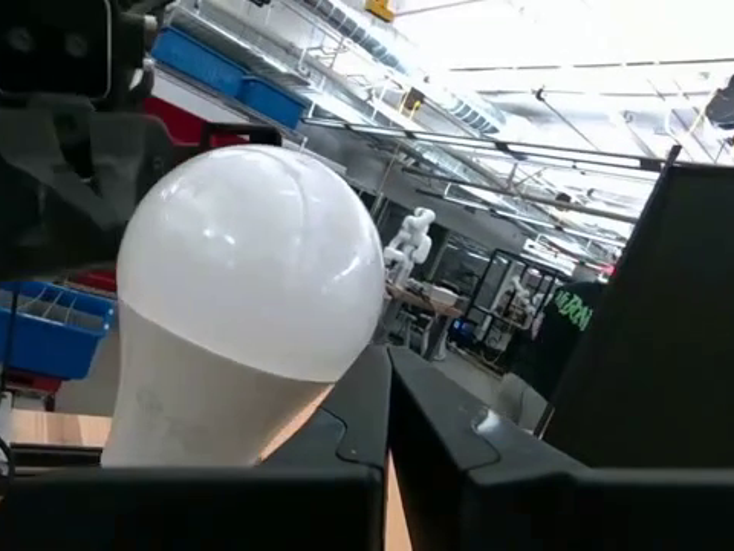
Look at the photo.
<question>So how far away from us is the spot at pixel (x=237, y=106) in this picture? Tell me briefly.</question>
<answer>That's 329.2 centimetres.</answer>
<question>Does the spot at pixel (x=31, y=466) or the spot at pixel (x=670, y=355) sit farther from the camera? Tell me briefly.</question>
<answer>That's the spot at pixel (x=670, y=355).</answer>
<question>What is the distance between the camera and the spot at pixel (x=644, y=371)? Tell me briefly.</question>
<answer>Estimated at 117.9 centimetres.</answer>
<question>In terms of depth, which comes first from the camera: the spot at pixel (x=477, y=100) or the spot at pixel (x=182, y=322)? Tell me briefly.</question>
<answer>The spot at pixel (x=182, y=322).</answer>
